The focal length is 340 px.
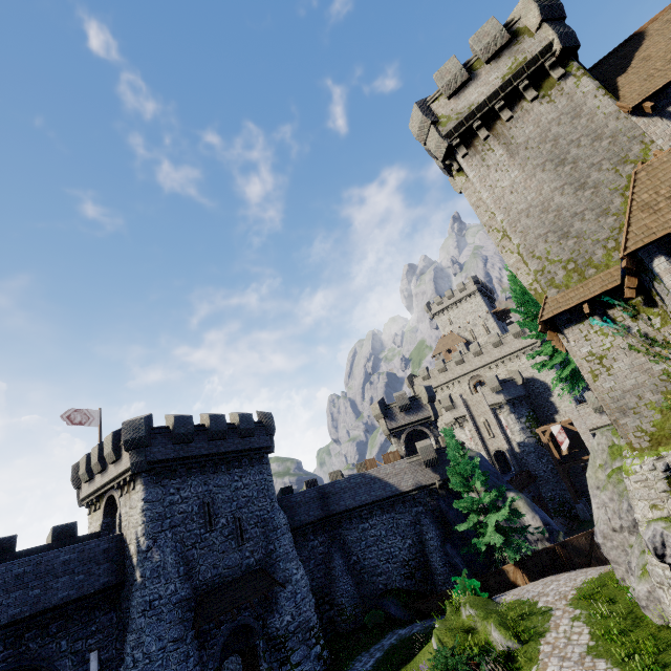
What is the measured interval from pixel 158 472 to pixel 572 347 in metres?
23.3

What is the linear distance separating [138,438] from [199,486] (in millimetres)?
5233

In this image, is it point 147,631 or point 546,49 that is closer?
point 546,49

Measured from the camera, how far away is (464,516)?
2839 cm

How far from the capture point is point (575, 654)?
11.4 metres

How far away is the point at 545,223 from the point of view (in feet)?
48.8

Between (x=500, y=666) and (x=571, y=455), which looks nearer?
(x=500, y=666)

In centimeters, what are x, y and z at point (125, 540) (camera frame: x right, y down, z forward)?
(-1283, 1251, 2048)

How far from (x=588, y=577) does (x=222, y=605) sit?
65.3ft

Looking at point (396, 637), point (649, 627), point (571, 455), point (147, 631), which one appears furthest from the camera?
point (571, 455)

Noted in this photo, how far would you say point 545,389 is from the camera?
44375mm

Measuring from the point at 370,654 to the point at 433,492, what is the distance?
1236 centimetres

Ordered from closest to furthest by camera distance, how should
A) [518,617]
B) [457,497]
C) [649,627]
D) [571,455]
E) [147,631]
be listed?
[649,627] → [518,617] → [147,631] → [457,497] → [571,455]

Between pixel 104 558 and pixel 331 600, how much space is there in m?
17.5

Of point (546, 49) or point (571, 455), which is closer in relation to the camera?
point (546, 49)

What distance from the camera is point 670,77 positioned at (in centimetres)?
1255

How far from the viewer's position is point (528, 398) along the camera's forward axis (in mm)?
44875

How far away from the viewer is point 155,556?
61.7 ft

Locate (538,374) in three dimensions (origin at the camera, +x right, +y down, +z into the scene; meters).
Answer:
(27.31, 5.29, 45.16)

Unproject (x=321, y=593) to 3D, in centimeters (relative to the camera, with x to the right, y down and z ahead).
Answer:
(-114, 2089, 2712)

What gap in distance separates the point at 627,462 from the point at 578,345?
443cm

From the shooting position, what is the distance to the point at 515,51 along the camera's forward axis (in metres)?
16.3

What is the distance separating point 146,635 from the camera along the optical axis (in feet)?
55.7
